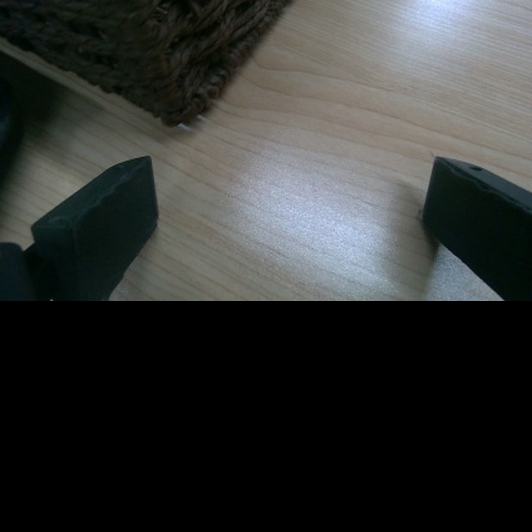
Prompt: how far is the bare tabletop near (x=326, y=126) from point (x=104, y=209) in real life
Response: approx 86 mm

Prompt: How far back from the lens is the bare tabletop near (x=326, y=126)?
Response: The camera is 115 mm from the bare tabletop near (x=326, y=126).

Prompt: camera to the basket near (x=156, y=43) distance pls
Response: Maybe 77 mm.

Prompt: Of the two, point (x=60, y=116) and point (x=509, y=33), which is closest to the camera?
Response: Point (x=60, y=116) is nearer the lens.

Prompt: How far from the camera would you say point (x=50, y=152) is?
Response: Maybe 110 mm.

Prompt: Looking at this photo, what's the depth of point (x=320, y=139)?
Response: Approximately 112 mm.

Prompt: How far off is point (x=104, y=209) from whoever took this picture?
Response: 61 mm, roughly.

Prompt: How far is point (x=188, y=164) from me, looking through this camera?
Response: Somewhere near 108 mm.

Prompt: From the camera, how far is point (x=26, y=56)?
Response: I'd estimate 133 mm.

